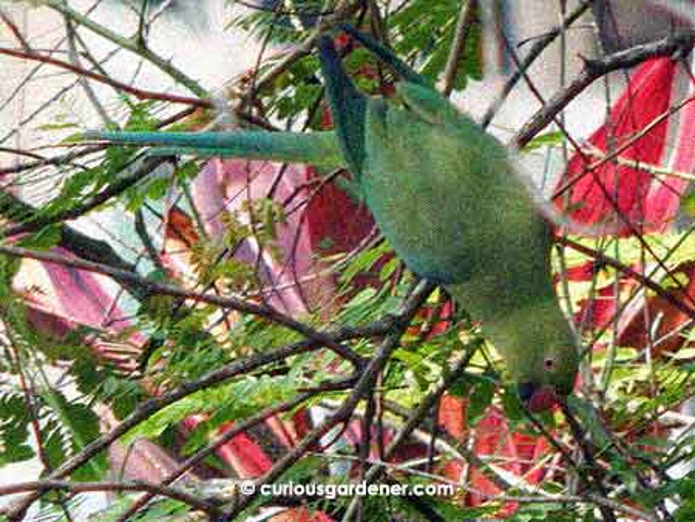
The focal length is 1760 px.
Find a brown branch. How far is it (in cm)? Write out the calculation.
Position in the image: (349, 402)
Edge pixels: (232, 516), (433, 284)
Apparent size = sqrt((433 - 232)^2 + (516 - 284)^2) = 307 px
True size ≈ 16.5 cm
Distance = focal length * true size / apparent size = 1760 * 16.5 / 307 = 94.6 cm
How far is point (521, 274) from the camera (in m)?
0.857
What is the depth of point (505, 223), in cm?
81.6
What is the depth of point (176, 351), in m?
1.086
